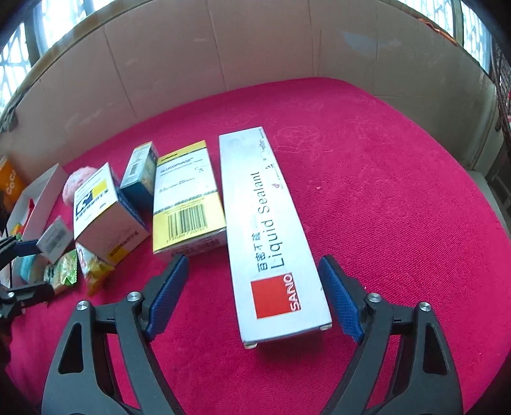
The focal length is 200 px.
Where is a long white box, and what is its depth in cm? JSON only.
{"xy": [279, 297], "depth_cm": 8.5}
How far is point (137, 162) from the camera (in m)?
0.165
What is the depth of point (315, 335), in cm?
9.3
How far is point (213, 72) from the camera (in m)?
0.307
